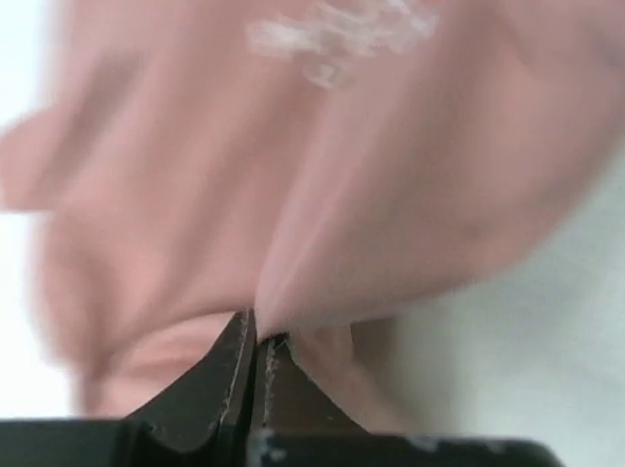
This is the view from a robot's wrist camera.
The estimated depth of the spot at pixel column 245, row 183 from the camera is 24.4 cm.
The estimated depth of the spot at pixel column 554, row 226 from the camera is 19.3 cm.
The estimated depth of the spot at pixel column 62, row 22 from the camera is 28.0 cm.
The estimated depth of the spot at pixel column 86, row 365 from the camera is 27.9 cm.
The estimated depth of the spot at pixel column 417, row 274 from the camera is 17.2 cm.
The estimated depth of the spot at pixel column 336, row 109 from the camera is 22.3 cm.
